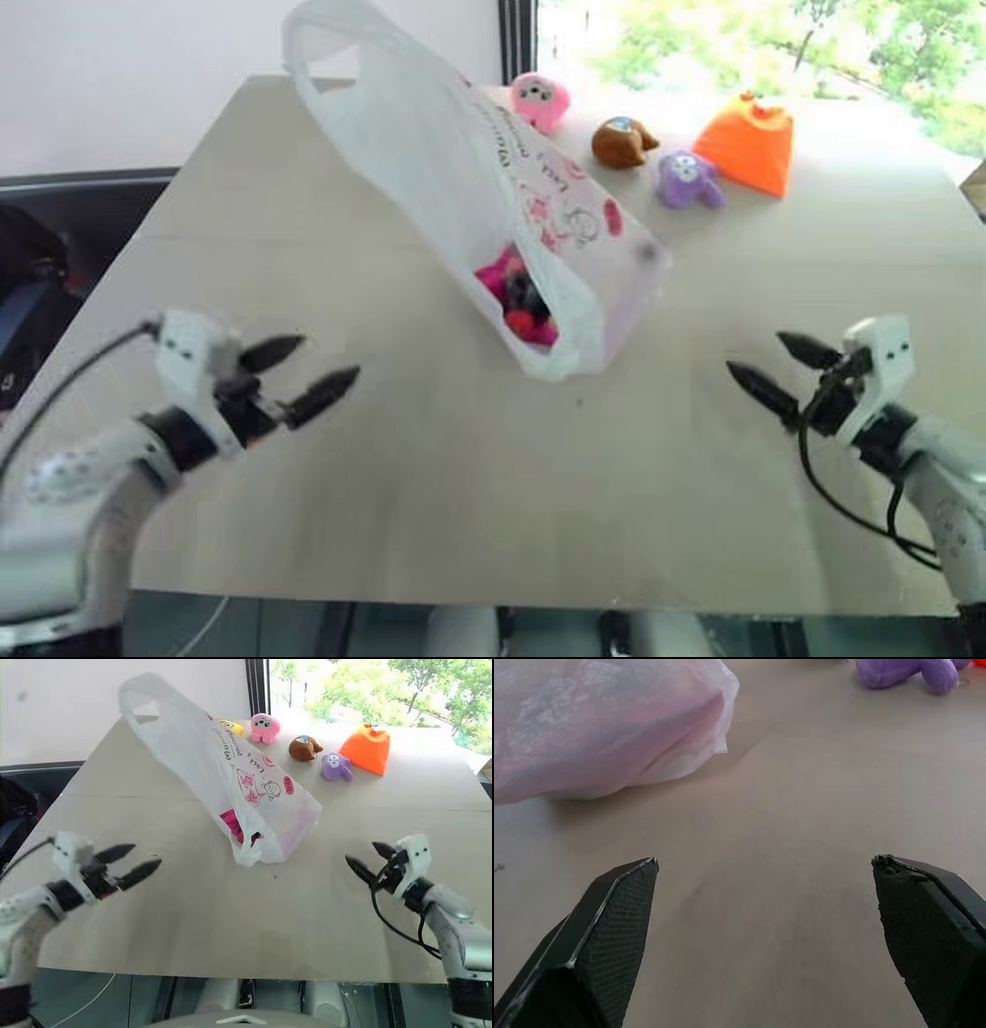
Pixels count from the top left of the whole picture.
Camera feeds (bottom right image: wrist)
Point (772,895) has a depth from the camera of 13.6 cm.
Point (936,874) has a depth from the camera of 7.5 cm.
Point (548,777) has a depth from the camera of 16.7 cm.
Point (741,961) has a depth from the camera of 11.4 cm.
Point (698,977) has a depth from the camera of 11.0 cm.
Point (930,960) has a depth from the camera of 6.8 cm.
